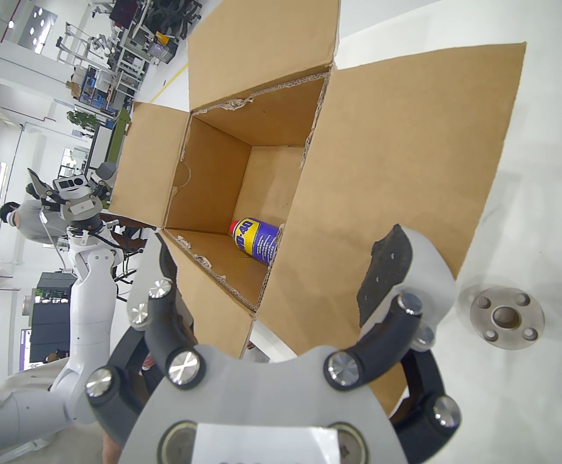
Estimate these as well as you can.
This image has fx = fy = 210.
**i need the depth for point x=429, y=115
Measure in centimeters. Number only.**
11.6

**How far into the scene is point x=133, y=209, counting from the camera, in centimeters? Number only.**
41.0

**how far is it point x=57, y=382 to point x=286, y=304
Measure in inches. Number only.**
23.3

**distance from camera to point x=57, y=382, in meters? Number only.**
0.405

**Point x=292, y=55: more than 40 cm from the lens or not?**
no

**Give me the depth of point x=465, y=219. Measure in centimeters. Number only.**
10.3

